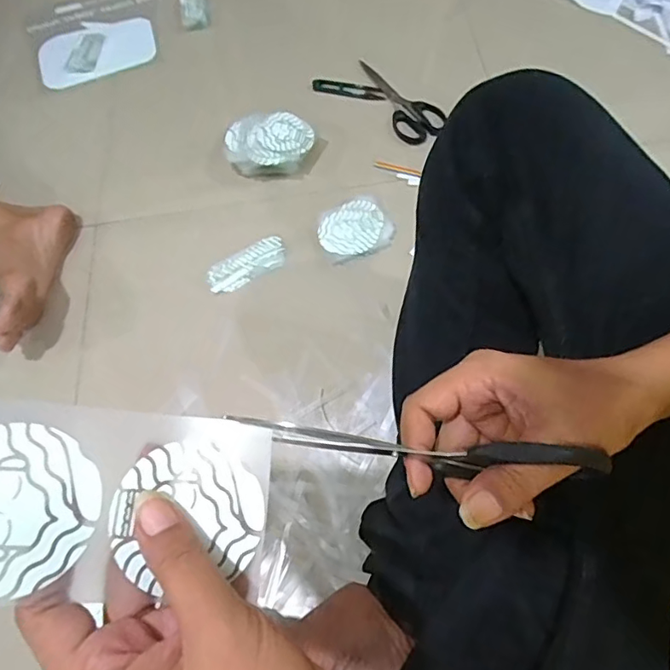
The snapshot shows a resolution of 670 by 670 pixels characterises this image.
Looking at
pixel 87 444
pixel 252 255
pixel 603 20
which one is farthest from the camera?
pixel 603 20

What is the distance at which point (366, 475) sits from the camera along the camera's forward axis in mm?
564

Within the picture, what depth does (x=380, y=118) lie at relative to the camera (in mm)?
789

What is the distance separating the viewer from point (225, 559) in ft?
0.799

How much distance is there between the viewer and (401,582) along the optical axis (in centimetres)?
44.2

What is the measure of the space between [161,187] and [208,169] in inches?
2.85

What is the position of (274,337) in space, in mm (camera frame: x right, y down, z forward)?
(-74, 4, 648)

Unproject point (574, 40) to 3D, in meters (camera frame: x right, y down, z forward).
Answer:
(0.368, -0.451, 0.822)

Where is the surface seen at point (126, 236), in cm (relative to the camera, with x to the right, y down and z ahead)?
(-28.5, -13.5, 73.5)

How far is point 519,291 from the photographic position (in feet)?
1.336

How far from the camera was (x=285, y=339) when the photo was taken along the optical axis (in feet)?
2.121

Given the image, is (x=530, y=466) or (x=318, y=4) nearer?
(x=530, y=466)

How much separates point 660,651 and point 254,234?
59.7 cm

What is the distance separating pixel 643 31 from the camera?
818 millimetres

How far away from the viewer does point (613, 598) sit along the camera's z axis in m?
0.421

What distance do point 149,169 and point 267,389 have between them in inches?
15.67

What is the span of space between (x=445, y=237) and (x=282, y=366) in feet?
0.935

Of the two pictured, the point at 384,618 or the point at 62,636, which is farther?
the point at 384,618

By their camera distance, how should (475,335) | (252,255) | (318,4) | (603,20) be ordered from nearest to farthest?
(475,335), (252,255), (603,20), (318,4)

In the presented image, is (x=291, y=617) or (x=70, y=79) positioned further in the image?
(x=70, y=79)

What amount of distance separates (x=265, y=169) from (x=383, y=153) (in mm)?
169

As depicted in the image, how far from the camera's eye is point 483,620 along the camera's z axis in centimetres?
41.4

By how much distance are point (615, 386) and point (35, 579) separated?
0.952 ft
